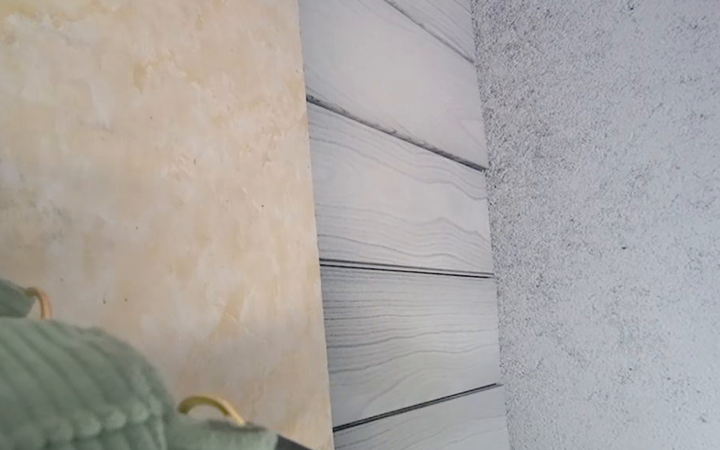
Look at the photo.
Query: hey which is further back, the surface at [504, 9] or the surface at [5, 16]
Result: In this photo, of the surface at [504, 9] and the surface at [5, 16], the more distant one is the surface at [504, 9].
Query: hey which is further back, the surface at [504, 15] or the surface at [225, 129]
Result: In this photo, of the surface at [504, 15] and the surface at [225, 129], the more distant one is the surface at [504, 15].
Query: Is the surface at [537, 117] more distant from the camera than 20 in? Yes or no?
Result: Yes
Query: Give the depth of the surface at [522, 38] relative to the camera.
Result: Seen from the camera, the surface at [522, 38] lies at a depth of 28.0 in.
